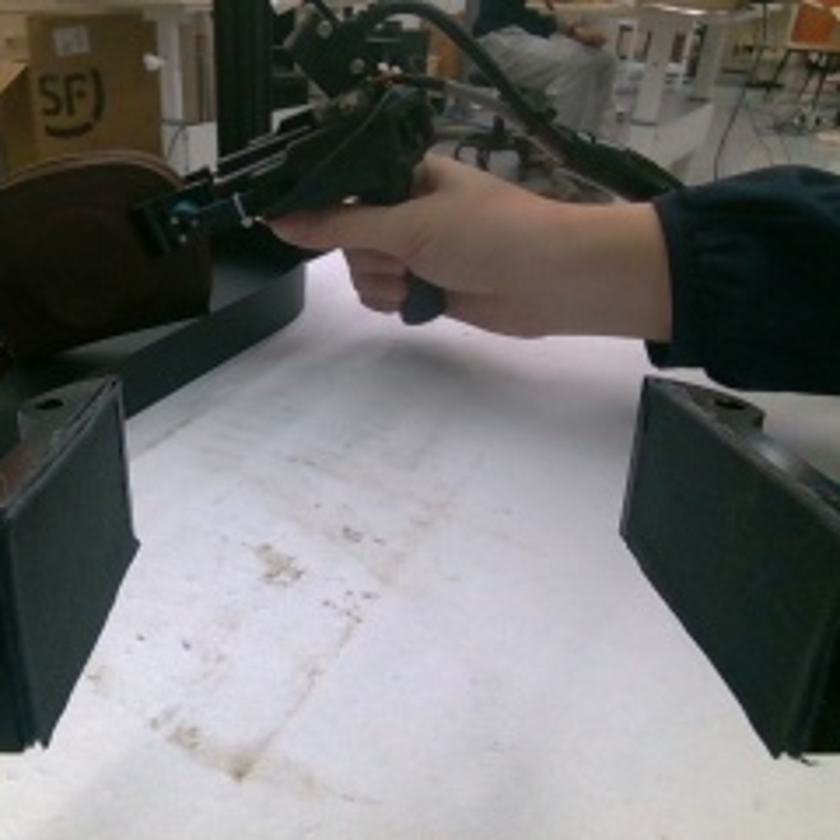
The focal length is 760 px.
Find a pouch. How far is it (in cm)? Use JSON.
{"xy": [71, 285], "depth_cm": 34.7}
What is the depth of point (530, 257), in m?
0.330
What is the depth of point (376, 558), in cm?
26.2
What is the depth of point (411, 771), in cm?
19.2
